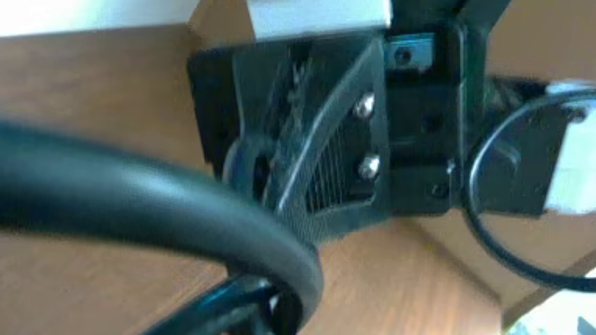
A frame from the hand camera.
### Need to know if the spot at (197, 13) is further from the camera than the spot at (275, 56). Return a boolean.
true

### Tell me the distance from the viewpoint to the spot at (141, 33). [mm]
Around 863 mm.

### Compare the depth of the spot at (479, 0) and the spot at (161, 287). Which is farther?
The spot at (161, 287) is farther.

### Give me the range from the camera to the spot at (164, 19). [mm]
About 919 mm.

### What is the distance between the camera and the spot at (412, 111)? [mm]
It's roughly 192 mm from the lens.

